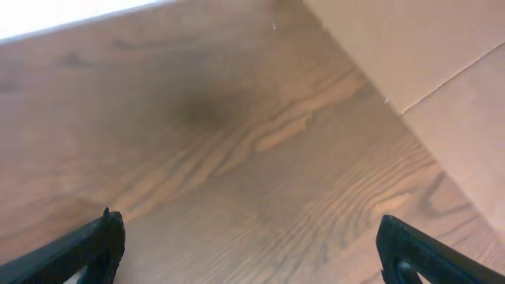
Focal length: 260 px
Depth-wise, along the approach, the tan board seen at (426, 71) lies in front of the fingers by 0.345 m.
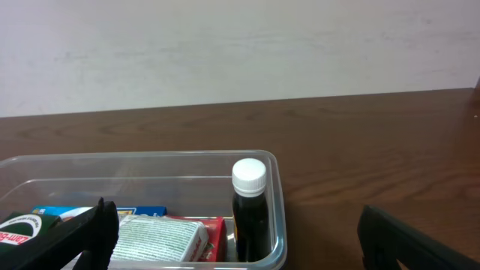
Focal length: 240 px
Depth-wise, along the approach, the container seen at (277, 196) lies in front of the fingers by 0.083 m.
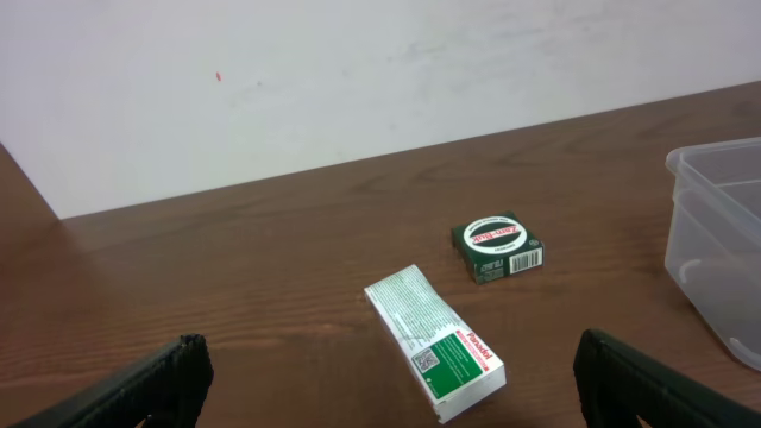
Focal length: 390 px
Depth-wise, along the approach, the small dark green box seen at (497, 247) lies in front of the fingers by 0.219 m.
